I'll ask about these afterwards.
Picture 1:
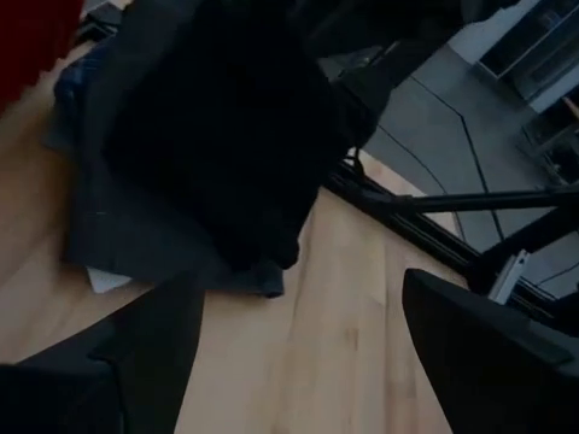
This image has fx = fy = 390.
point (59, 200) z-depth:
36.1 centimetres.
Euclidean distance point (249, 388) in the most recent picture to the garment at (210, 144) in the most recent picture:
22.6 centimetres.
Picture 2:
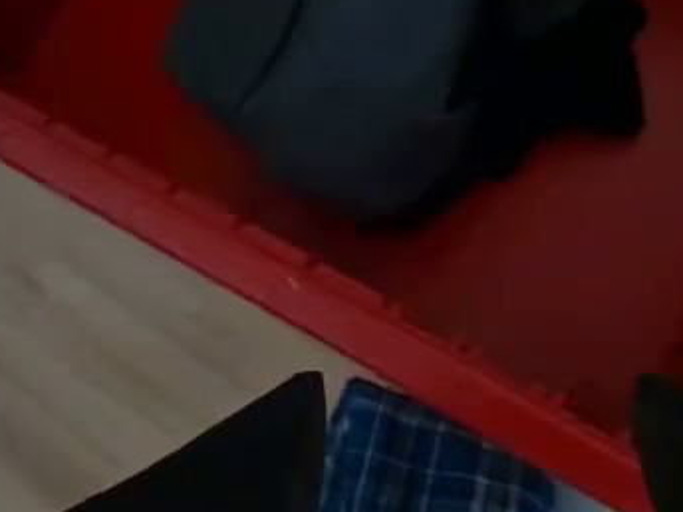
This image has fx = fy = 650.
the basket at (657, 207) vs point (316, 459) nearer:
Point (316, 459).
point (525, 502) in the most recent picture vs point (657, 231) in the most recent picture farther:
Point (657, 231) in the most recent picture.
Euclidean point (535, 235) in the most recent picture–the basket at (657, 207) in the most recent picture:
8.6 centimetres.
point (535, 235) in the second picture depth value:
43.1 centimetres.
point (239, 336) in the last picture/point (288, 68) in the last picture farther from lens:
Point (239, 336) in the last picture.
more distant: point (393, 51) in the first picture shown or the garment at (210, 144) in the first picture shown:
Point (393, 51) in the first picture shown.
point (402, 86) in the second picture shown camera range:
36.3 centimetres.
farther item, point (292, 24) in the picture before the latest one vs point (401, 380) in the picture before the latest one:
Point (401, 380) in the picture before the latest one.
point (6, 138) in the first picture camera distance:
36.7 centimetres.
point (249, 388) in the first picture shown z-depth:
35.9 centimetres.
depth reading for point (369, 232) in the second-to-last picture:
62.6 centimetres.
